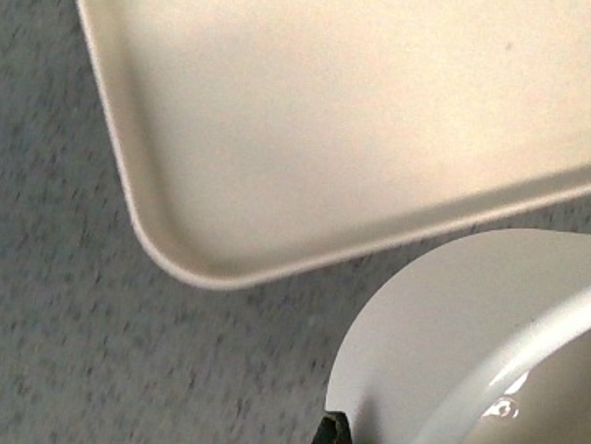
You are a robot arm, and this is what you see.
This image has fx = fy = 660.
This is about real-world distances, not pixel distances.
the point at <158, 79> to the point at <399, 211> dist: 10 centimeters.
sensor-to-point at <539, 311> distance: 7 centimeters.
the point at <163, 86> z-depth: 25 centimeters.
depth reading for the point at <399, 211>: 25 centimeters.
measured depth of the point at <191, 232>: 24 centimeters.
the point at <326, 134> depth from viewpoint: 25 centimeters.
